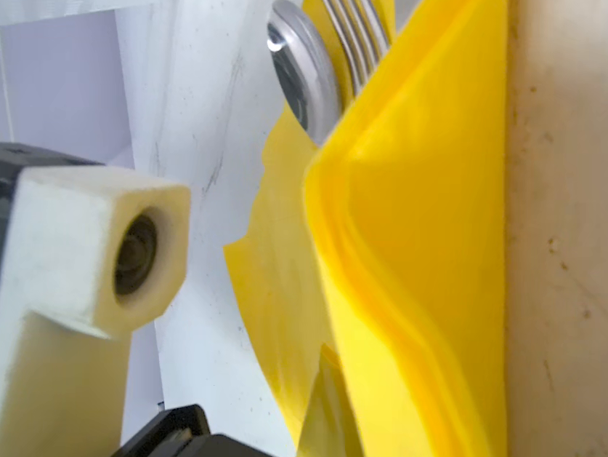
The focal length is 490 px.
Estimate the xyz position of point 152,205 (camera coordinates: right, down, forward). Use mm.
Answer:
(-33, -5, 122)

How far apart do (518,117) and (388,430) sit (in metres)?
0.064

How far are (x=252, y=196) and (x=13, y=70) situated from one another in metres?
0.529

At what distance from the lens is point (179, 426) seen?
6.93 inches

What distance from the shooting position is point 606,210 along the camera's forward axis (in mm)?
80

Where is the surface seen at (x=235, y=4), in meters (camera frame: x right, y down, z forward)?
(-0.030, -0.102, 0.256)

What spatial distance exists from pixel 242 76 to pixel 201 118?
94 millimetres

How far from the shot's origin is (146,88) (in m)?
0.531

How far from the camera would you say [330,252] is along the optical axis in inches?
3.18

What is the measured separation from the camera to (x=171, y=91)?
0.423 meters

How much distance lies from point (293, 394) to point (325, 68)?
135 mm

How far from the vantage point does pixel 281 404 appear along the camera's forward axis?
241 mm

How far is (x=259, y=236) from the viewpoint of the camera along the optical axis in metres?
0.246

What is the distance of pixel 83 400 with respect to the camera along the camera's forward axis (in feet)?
0.429

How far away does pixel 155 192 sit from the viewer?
12.1 cm

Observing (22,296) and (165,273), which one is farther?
(165,273)

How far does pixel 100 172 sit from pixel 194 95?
24.3cm

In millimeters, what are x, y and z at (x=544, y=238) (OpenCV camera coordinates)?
(49, 2, 93)

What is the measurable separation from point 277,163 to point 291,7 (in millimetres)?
66
